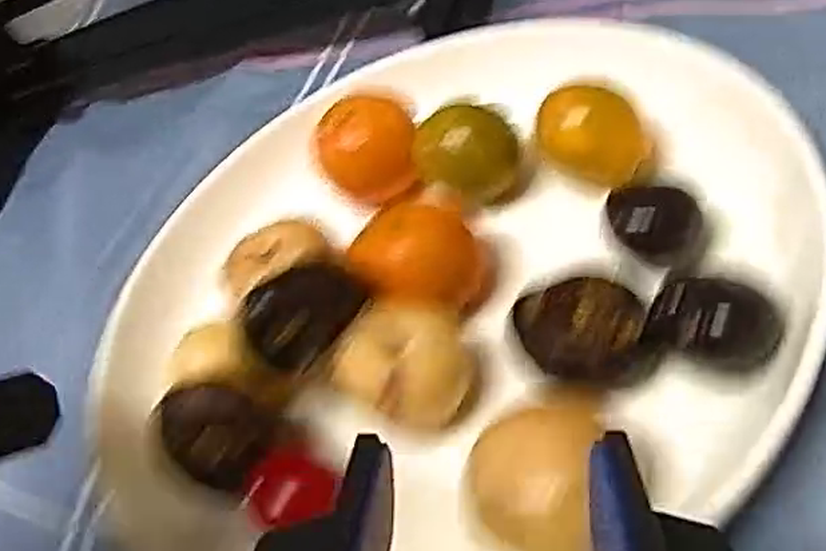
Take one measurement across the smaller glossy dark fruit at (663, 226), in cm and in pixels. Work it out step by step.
Physical size: about 2.9 cm
Opposite edges: (608, 226), (703, 226)
Apparent size = 703 - 608 = 95 px
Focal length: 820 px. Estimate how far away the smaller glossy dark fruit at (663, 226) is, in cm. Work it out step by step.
Distance from the camera = focal length * physical size / apparent size = 820 * 2.9 / 95 = 25.0 cm
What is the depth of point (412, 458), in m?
0.24
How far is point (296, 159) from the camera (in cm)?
34.3
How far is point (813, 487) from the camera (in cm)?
19.5
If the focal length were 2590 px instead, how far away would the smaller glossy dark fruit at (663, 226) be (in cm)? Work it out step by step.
Distance from the camera = focal length * physical size / apparent size = 2590 * 2.9 / 95 = 79.1 cm
